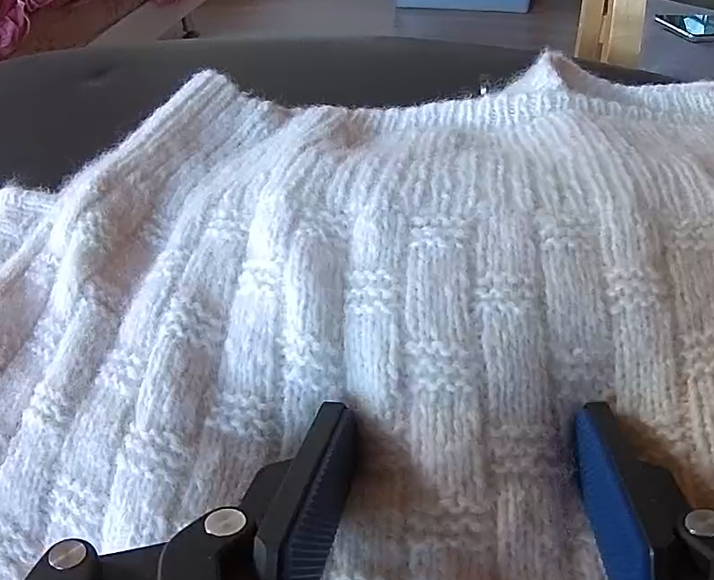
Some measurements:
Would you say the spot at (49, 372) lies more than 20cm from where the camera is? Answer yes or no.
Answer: No
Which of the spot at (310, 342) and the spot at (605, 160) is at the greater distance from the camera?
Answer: The spot at (605, 160)
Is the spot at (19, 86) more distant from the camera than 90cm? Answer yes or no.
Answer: No
